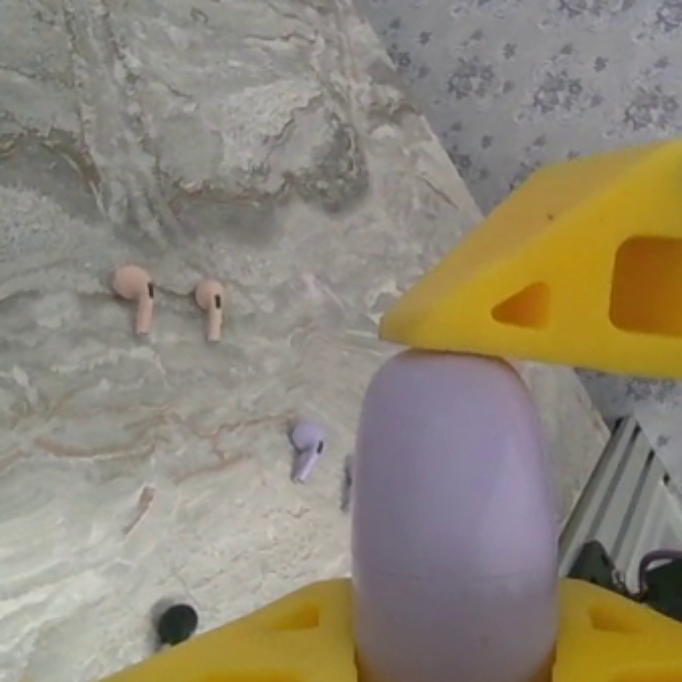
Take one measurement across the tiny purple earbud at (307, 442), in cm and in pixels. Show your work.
True size ≈ 2.9 cm
Edge pixels: (307, 422), (307, 475)
Apparent size = 475 − 422 = 53 px
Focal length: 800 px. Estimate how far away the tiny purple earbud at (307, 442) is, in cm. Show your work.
Depth = focal length × true size / apparent size = 800 × 2.9 / 53 = 43.8 cm
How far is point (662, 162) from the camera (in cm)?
8.3
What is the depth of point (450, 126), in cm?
78.6
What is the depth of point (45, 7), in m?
0.407
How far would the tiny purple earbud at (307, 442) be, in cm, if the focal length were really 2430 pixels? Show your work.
Depth = focal length × true size / apparent size = 2430 × 2.9 / 53 = 133.0 cm
